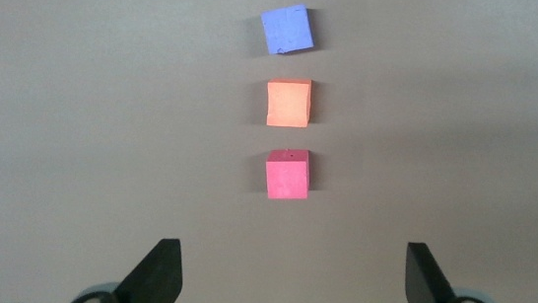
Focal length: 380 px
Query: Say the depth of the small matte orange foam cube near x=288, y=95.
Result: 54.6 centimeters
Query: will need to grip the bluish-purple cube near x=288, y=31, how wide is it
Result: 6.1 centimeters
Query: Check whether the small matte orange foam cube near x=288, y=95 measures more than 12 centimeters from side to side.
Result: No
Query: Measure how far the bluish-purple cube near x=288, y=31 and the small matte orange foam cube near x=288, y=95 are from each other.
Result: 8.9 centimeters
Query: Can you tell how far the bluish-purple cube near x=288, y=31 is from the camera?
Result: 52.9 centimeters
